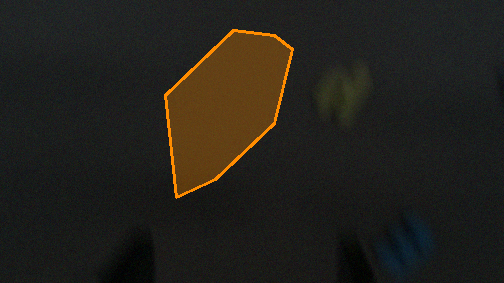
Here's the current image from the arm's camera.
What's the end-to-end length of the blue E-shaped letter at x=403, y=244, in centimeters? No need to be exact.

4 cm.

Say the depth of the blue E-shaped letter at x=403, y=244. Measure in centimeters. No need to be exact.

26 cm.

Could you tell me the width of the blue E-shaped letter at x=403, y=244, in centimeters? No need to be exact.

3 cm.

